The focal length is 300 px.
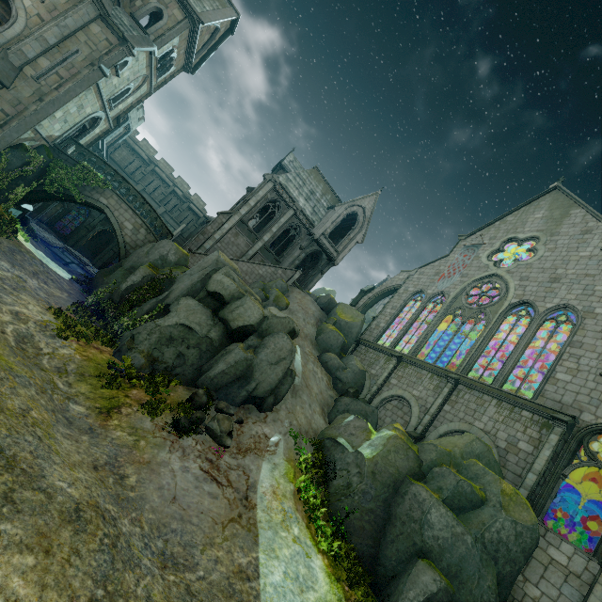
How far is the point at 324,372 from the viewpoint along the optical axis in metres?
22.0

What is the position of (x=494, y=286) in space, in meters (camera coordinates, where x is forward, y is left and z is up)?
(22.95, -14.74, 1.11)

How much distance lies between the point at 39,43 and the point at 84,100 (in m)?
2.95

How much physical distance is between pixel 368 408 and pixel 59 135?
27055 mm

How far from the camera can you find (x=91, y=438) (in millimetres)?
8930

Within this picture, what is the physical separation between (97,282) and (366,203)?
88.6ft

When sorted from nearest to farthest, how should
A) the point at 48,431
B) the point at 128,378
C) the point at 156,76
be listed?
the point at 48,431, the point at 128,378, the point at 156,76

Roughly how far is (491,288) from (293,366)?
16426mm

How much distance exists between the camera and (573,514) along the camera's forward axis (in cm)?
1611

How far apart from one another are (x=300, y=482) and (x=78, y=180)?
2352 cm

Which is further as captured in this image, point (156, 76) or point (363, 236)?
point (363, 236)

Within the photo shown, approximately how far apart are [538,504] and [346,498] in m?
8.26

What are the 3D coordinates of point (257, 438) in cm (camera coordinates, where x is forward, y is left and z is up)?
(1306, 190, -598)

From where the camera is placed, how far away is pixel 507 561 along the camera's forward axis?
34.8ft

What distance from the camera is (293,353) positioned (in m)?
15.7

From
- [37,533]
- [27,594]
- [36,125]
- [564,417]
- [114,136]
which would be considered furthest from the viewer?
[114,136]

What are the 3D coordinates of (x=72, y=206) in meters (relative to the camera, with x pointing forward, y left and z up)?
(34.59, 26.22, 10.86)

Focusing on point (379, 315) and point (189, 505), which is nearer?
point (189, 505)

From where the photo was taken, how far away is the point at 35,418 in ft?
24.2

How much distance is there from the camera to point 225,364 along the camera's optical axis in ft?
47.0

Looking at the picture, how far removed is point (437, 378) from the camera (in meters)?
20.2

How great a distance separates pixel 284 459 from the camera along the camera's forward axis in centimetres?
1305

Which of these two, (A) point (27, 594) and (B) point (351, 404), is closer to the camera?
(A) point (27, 594)
